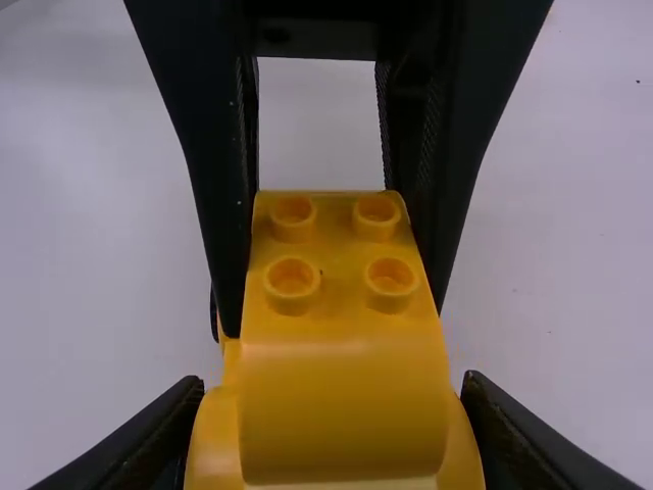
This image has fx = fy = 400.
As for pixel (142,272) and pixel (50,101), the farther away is pixel (50,101).
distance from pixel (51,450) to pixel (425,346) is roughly 10 centimeters
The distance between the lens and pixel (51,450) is 10 centimeters.
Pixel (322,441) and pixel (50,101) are 26 centimeters apart.
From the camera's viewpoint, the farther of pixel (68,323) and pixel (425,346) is pixel (68,323).
